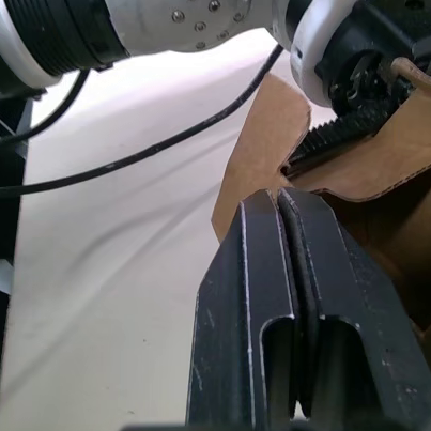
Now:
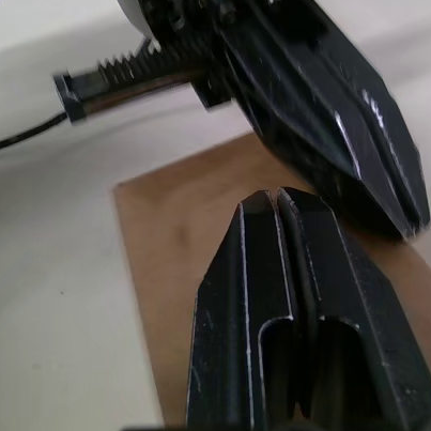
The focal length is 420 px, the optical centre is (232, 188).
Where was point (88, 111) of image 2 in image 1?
moved
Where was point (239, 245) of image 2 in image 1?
on the gripper
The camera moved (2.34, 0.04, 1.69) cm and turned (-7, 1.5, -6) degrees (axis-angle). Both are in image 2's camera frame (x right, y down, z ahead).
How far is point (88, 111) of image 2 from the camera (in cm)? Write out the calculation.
In image 1: it moved, so can't triangulate
Depth ≈ 12.0 cm
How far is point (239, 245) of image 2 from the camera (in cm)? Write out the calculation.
In image 1: it moves with the camera, so can't triangulate
Depth ≈ 7.5 cm
